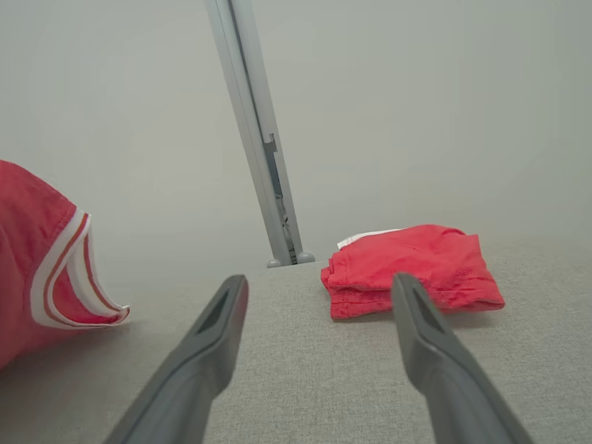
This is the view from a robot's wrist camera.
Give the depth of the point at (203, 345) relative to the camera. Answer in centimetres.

About 7.8 centimetres

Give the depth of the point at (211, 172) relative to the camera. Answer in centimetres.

About 75.3 centimetres

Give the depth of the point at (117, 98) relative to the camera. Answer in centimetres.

About 71.2 centimetres

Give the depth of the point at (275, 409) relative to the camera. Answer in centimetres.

About 25.2 centimetres

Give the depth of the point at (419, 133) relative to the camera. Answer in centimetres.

About 70.5 centimetres

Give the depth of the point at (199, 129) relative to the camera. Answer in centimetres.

About 72.3 centimetres

